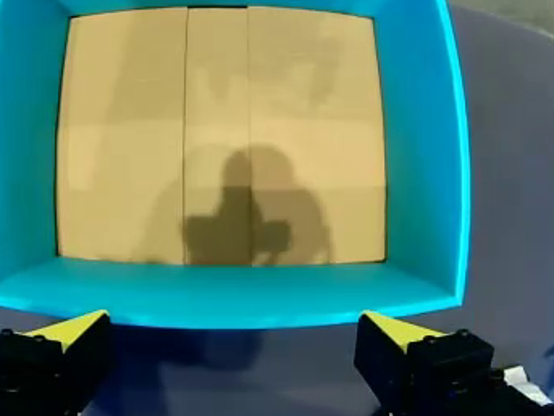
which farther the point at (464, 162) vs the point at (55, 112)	point at (55, 112)
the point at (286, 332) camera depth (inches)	14
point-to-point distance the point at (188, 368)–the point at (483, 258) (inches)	15
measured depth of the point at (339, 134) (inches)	14
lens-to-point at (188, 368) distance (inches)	14
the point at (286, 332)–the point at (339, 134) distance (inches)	9
